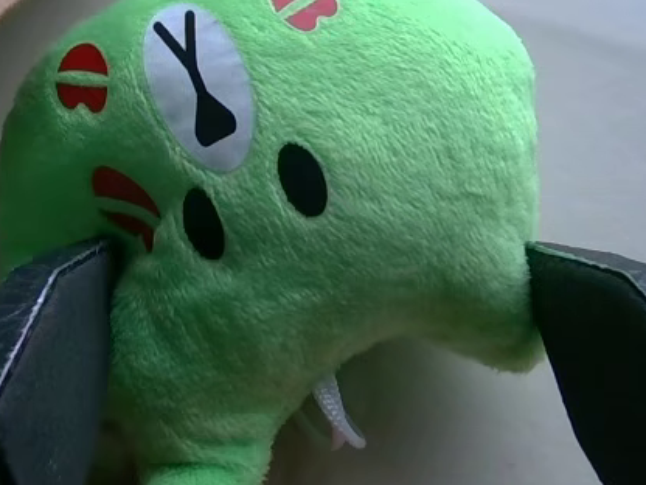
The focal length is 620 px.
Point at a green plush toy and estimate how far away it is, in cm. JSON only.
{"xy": [281, 207], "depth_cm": 8.6}
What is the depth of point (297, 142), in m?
0.087
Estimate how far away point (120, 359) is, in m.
0.090
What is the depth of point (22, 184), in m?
0.104
